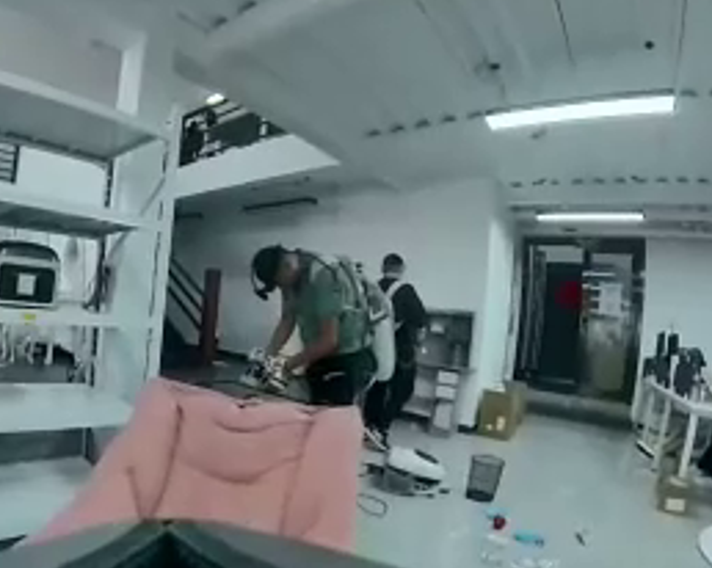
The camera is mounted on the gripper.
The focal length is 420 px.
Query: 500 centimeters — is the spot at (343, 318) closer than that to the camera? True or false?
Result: true
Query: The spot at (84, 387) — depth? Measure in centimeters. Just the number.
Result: 174.4
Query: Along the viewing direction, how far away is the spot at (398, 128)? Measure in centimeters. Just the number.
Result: 414.5
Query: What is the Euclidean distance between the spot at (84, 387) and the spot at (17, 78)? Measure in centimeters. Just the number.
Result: 150.5
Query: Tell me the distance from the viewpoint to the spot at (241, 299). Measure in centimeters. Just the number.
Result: 572.7
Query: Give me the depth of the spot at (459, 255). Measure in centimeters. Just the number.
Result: 497.2
